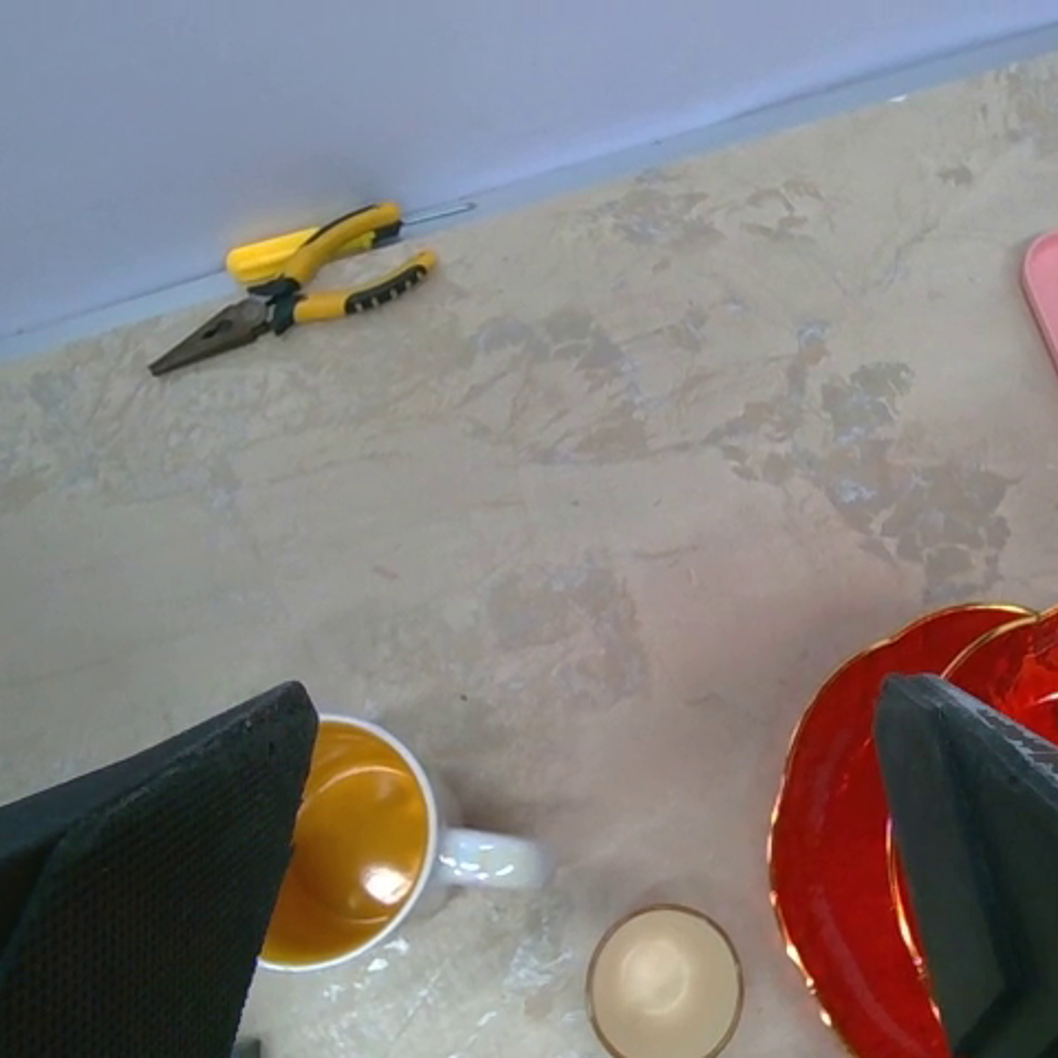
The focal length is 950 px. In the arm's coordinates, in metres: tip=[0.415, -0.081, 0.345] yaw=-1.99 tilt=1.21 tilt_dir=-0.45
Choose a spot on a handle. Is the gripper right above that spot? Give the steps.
Handle: pixel (492, 860)
Spot straight below the gripper: (579, 844)
Error right in the image ≈ -0.034 m
Error up in the image ≈ -0.013 m
Image right, in the arm's axes = (cos(yaw), sin(yaw)) = (cos(-1.99), sin(-1.99)) = (-0.407, -0.913)
Image up, in the arm's axes = (-sin(yaw), cos(yaw)) = (0.913, -0.407)
Move = error right × image right + error up × image up = -0.034 × (-0.407, -0.913) + (-0.013) × (0.913, -0.407) = (0.002, 0.036) m
New position = tip + move = (0.415, -0.081) + (0.002, 0.036) = (0.417, -0.045) m
Length of the move = √(0.002² + 0.036²) = 0.036 m
Lined up (within 0.02 m)? 0.036 ≥ 0.02, so no
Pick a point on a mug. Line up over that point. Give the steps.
Mug: pixel (382, 858)
Spot straight below the gripper: (579, 844)
Error right in the image ≈ -0.091 m
Error up in the image ≈ -0.008 m
Image right, in the arm's axes = (cos(yaw), sin(yaw)) = (cos(-1.99), sin(-1.99)) = (-0.407, -0.913)
Image up, in the arm's axes = (-sin(yaw), cos(yaw)) = (0.913, -0.407)
Move = error right × image right + error up × image up = -0.091 × (-0.407, -0.913) + (-0.008) × (0.913, -0.407) = (0.030, 0.086) m
New position = tip + move = (0.415, -0.081) + (0.030, 0.086) = (0.445, 0.005) m
Length of the move = √(0.030² + 0.086²) = 0.091 m
Already lined up (within 0.02 m)? 0.091 ≥ 0.02, so no
